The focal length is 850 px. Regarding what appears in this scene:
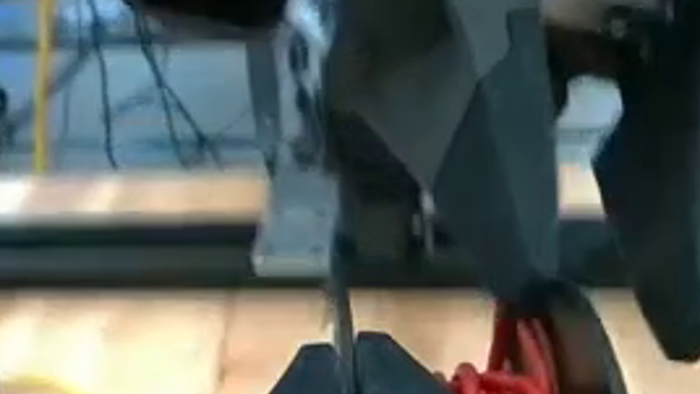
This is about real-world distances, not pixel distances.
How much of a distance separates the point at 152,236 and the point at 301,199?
109 millimetres

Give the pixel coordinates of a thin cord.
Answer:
[338,314]

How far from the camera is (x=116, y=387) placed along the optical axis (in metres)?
0.469

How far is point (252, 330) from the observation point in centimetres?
51.4

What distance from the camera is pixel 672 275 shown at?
0.130 m

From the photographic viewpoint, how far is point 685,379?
46.6 cm

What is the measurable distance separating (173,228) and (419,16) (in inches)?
18.06

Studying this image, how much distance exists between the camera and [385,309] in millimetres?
527

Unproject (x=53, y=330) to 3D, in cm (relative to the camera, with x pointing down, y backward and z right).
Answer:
(8.4, -51.7, -18.8)

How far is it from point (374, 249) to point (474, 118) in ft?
1.336

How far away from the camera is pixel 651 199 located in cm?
14.7

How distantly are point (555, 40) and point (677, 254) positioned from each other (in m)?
0.069

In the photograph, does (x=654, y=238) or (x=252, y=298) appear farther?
(x=252, y=298)

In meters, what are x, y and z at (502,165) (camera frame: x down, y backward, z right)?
(-0.004, -0.127, 0.022)

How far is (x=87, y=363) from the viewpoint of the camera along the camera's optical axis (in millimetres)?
487

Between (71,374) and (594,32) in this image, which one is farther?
(71,374)

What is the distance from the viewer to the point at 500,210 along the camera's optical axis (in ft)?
0.415
